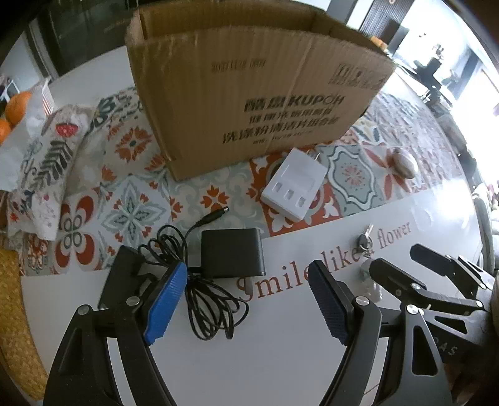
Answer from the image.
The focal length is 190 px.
Prompt: Can I get the width of the black adapter at column 231, row 257, in inches?
Response: ~2.0 inches

Prompt: how wide would u say the white charger block at column 295, row 189 is
In inches, please.
Response: ~1.9 inches

Prompt: Estimate how far from the lens the white charger block at column 295, row 189 is. In inches, please.
Response: ~7.5 inches

Prompt: Quick one: depth of the open cardboard box at column 249, row 103, in inches?
Response: ~4.7 inches

Prompt: In the actual world, the open cardboard box at column 249, row 103 is how far from the black adapter at column 231, row 257, in inches?
Response: ~4.7 inches

